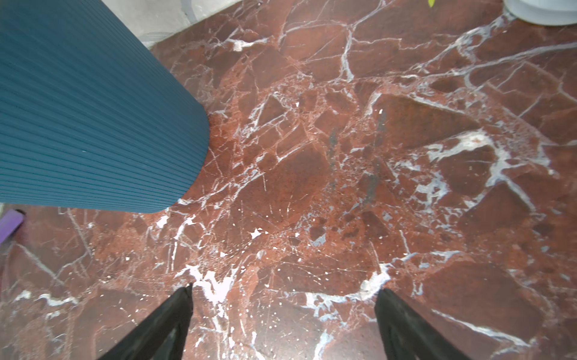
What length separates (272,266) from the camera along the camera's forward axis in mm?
227

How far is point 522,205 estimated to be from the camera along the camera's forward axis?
0.545 feet

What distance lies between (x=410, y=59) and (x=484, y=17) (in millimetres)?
77

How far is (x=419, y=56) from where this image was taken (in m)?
0.229

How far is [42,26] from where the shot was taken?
5.34 inches

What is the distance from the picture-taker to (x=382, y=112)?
0.227 metres

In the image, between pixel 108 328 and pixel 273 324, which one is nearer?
pixel 273 324

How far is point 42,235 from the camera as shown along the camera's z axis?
0.403m

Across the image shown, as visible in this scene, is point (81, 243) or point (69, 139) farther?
point (81, 243)

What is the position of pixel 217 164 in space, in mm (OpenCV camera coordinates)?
(-94, -23, 292)

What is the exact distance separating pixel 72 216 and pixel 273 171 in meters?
0.413

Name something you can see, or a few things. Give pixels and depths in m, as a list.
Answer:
- bin (87, 118): 0.169 m

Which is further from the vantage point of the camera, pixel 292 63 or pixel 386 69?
pixel 292 63

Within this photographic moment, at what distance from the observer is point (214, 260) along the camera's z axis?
10.00 inches

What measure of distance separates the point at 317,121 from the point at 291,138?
38 mm

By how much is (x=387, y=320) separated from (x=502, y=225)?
0.162 m

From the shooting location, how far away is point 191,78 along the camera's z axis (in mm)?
365

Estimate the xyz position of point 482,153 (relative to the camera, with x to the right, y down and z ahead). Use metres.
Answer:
(0.184, -0.023, 0.185)
